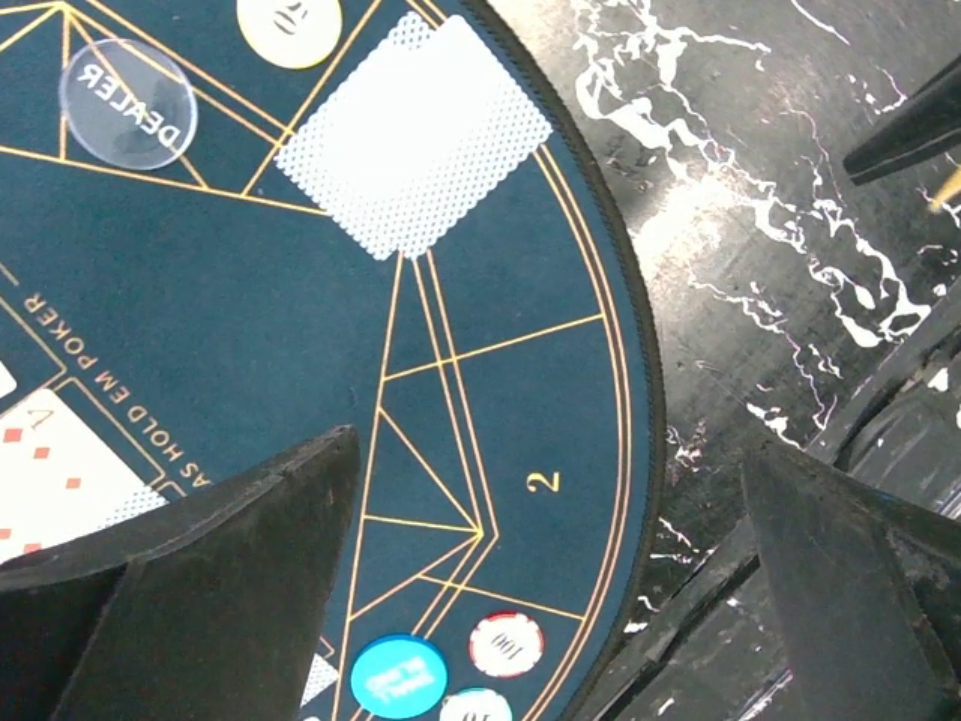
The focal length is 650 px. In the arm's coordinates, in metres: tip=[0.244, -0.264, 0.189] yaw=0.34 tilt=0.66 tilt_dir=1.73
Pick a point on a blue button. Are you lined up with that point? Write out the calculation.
Blue button: pixel (400, 667)
Going straight down, the gripper lands at: (504, 324)
Gap right in the picture ≈ -0.058 m
Gap up in the picture ≈ -0.182 m
Picture right, in the arm's axes = (cos(yaw), sin(yaw)) = (cos(0.34), sin(0.34)) = (0.943, 0.333)
Picture up, in the arm's axes = (-sin(yaw), cos(yaw)) = (-0.333, 0.943)
Move = gap right · picture right + gap up · picture up = -0.058 · (0.943, 0.333) + (-0.182) · (-0.333, 0.943) = (0.006, -0.191) m
New position = tip + move = (0.244, -0.264) + (0.006, -0.191) = (0.250, -0.455) m
Distance to move = √(0.006² + (-0.191)²) = 0.191 m
Lined up (within 0.02 m)? 0.191 ≥ 0.02, so no
